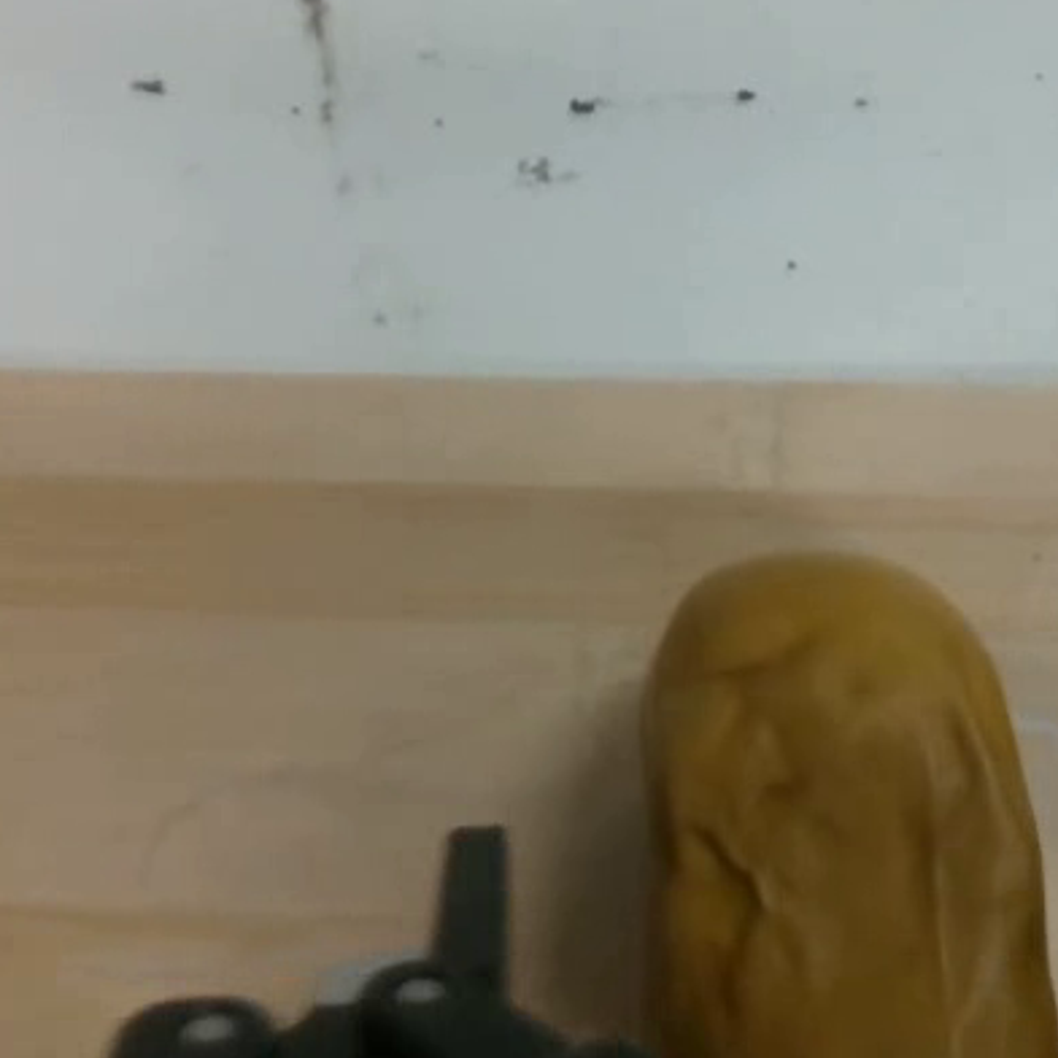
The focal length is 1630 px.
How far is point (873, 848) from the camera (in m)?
0.198
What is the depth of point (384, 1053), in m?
0.128
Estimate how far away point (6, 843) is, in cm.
26.3
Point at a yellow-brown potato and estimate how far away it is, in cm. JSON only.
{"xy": [848, 981], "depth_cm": 19.4}
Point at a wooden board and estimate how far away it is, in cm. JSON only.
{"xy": [128, 676], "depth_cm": 26.8}
